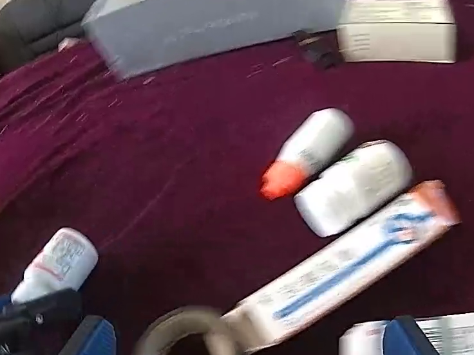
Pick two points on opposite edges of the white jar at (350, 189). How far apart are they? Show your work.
Physical span ≈ 6.9 cm
Opposite edges: (306, 221), (402, 153)
Apparent span = √((402 − 306)² + (221 − 153)²) = 118 px
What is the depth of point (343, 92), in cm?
31.8
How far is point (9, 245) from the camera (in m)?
0.308
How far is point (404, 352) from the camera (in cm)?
9.4
